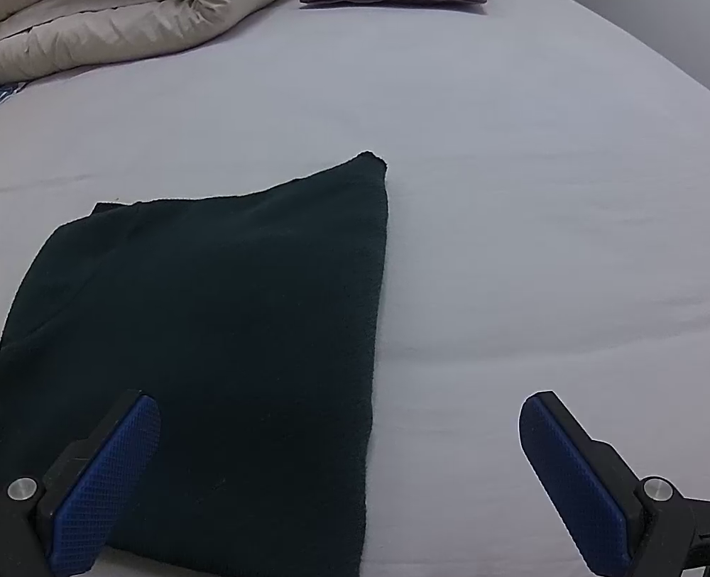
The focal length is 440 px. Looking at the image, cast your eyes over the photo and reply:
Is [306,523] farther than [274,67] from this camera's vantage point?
No

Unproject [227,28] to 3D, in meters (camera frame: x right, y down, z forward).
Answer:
(-0.233, -0.483, 0.692)

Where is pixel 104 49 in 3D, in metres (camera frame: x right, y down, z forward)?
(-0.491, -0.471, 0.672)

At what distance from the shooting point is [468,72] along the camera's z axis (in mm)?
530

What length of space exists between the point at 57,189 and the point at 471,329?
1.480ft

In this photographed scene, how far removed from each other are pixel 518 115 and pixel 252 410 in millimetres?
416

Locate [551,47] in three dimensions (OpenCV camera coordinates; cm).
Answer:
(34.0, -41.1, 62.1)

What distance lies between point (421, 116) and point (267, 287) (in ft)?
0.96

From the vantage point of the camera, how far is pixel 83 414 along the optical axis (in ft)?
0.67

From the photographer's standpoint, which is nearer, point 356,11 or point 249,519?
point 249,519

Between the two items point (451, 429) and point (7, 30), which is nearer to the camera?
point (451, 429)

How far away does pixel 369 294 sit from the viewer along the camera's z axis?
0.25 metres

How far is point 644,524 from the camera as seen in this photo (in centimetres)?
6.3

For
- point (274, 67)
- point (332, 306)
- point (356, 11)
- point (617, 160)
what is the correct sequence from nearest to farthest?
point (332, 306), point (617, 160), point (274, 67), point (356, 11)

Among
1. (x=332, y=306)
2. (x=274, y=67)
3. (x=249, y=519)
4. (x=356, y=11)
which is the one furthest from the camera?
(x=356, y=11)

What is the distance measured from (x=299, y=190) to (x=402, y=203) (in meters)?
0.08

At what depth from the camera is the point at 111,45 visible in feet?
2.19

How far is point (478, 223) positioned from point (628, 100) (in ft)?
1.27

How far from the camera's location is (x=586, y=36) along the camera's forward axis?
69.0 cm

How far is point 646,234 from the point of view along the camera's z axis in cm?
30.1

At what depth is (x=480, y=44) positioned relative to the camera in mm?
620

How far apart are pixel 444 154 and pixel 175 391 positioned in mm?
306

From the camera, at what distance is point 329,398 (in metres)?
0.21
